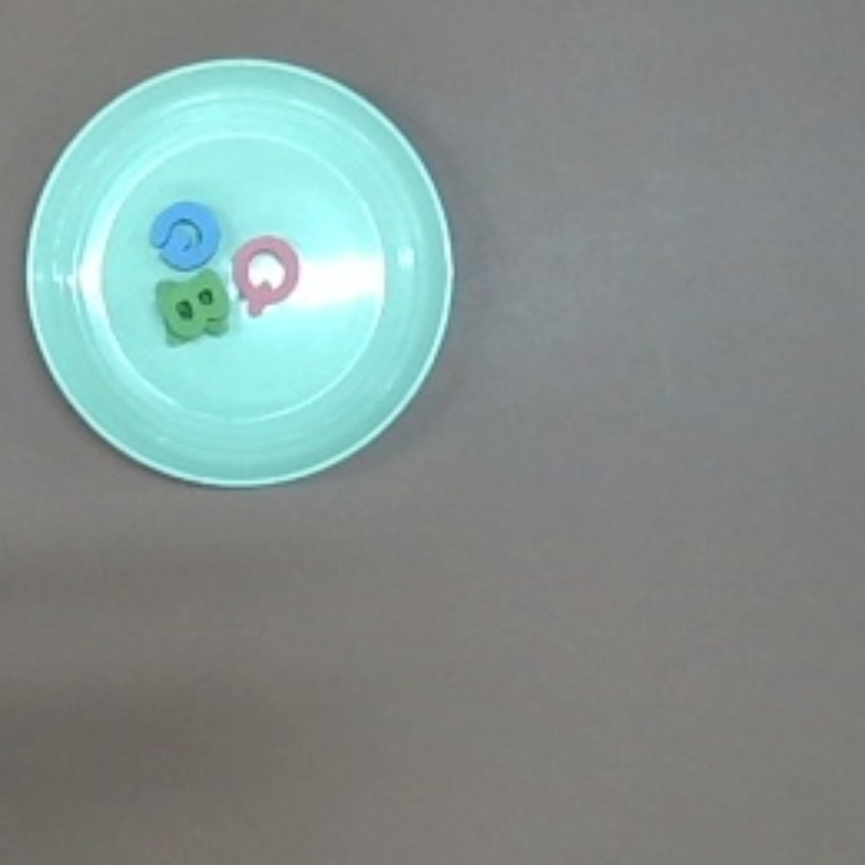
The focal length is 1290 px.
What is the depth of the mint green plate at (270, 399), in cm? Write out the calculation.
Actual span ≈ 19.8 cm
Edges: (238, 61), (238, 485)
Apparent span = 485 − 61 = 424 px
Distance = focal length × actual span ÷ apparent span = 1290 × 19.8 ÷ 424 = 60.2 cm
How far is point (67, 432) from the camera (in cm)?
62.4
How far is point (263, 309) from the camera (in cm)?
61.4
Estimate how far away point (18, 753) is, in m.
0.628
